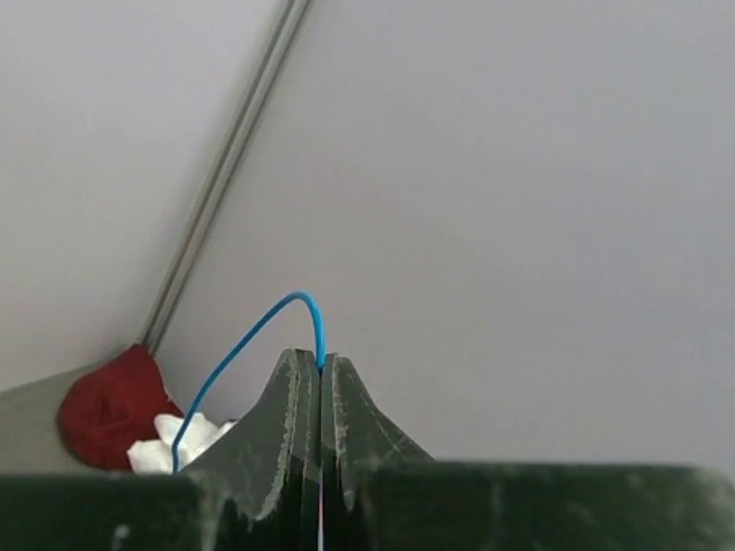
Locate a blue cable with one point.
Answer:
(237, 349)

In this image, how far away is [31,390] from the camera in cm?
91.2

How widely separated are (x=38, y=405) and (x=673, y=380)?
0.83 metres

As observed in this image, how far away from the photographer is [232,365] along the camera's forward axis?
1.01 metres

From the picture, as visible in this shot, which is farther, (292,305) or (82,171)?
(292,305)

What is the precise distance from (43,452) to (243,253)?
0.39 meters

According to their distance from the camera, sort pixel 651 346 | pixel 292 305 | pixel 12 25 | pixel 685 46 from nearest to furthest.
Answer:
1. pixel 12 25
2. pixel 685 46
3. pixel 651 346
4. pixel 292 305

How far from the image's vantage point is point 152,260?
97.2 centimetres

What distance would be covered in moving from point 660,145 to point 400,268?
33.3cm

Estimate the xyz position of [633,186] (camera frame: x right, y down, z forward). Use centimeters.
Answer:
(28.4, -9.5, 70.0)

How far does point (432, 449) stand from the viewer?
849mm

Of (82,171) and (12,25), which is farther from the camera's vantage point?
(82,171)

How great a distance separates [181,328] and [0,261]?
0.35m

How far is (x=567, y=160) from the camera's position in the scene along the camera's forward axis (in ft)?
2.39

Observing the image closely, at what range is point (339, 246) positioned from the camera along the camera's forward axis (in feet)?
2.90

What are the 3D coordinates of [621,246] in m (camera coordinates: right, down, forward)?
(0.276, -0.031, 0.712)

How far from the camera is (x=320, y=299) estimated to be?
910 millimetres

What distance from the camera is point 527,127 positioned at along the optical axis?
0.75 m
